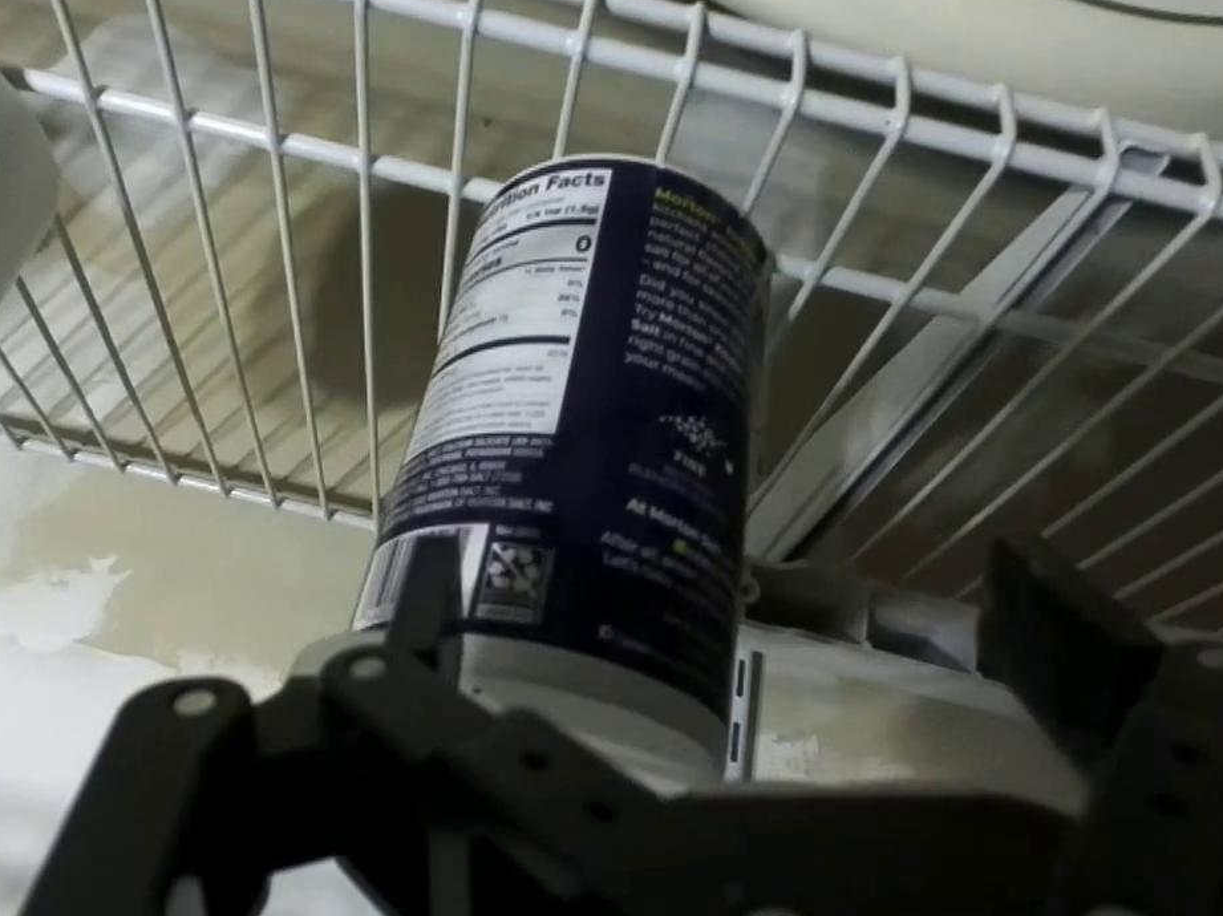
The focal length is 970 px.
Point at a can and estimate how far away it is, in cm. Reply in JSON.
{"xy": [575, 465], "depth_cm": 19.8}
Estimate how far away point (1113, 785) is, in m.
0.087
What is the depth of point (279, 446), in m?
0.429
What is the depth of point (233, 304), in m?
0.340
